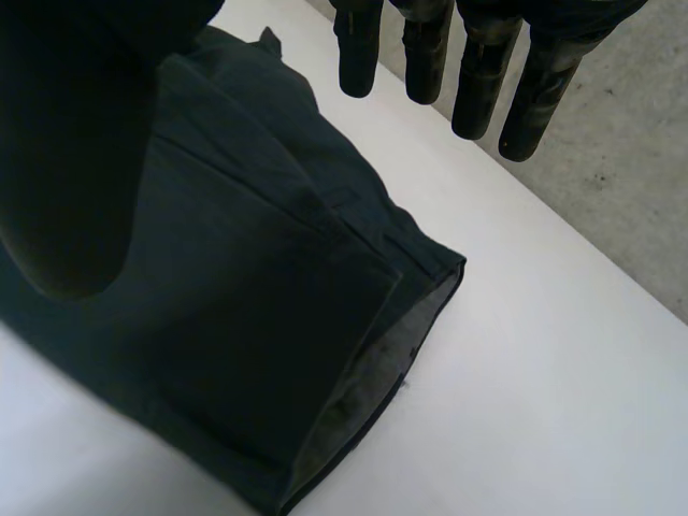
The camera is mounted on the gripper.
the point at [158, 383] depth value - 19.0 cm
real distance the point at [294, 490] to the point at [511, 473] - 13.8 cm
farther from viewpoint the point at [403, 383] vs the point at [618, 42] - the point at [618, 42]
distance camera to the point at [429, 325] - 30.3 cm
